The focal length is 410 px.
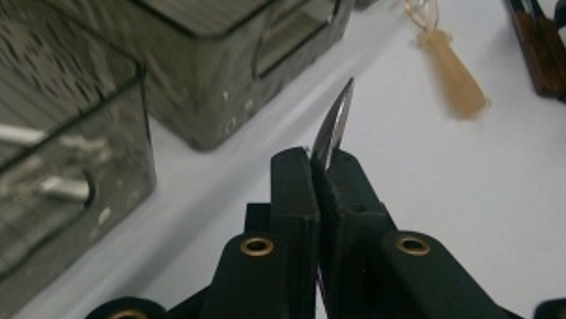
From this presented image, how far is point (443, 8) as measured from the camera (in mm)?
343

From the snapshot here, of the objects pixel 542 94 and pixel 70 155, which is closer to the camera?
pixel 70 155

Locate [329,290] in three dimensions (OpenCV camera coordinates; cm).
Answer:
(0.9, 2.6, 8.3)

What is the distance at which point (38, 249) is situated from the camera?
14.5 centimetres

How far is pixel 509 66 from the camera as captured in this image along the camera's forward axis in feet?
1.02

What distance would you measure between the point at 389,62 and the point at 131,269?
21.6cm

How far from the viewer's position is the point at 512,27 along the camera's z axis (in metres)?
0.34

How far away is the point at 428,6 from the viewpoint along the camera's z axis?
0.34 metres

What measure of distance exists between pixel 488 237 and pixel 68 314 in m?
0.20

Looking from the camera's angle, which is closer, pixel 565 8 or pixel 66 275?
pixel 66 275

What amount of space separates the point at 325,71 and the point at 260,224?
0.20 metres

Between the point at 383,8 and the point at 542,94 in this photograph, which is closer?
the point at 542,94

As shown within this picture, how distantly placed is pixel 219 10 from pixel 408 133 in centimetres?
15.9

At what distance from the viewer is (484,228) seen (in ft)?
0.72

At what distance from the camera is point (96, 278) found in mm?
172

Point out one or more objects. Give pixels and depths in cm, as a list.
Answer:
- knife [337,127]: 11.3 cm

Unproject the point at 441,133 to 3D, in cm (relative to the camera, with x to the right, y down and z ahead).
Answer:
(10.0, -1.7, 25.6)

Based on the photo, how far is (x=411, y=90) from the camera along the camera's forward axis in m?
0.28
